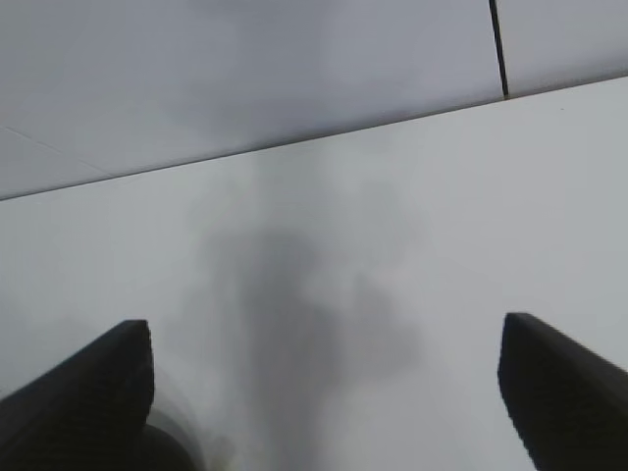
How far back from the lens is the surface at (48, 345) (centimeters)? The camera is 48.3 centimeters from the surface at (48, 345).
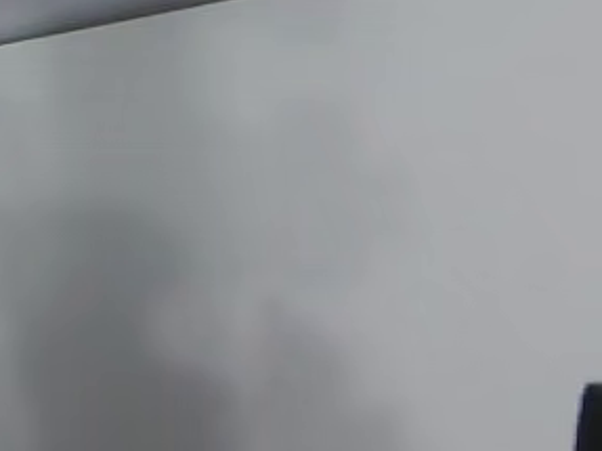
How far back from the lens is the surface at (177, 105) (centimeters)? The camera is 44.9 centimeters from the surface at (177, 105).
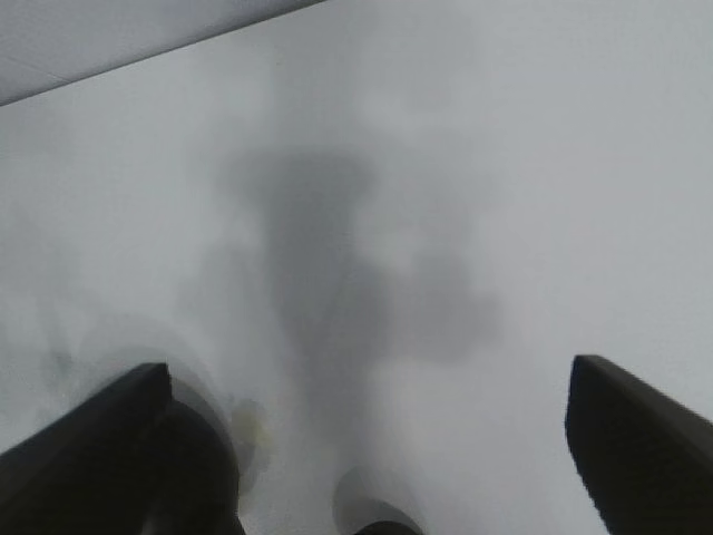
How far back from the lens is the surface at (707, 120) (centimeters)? The camera is 30.2 centimeters from the surface at (707, 120).
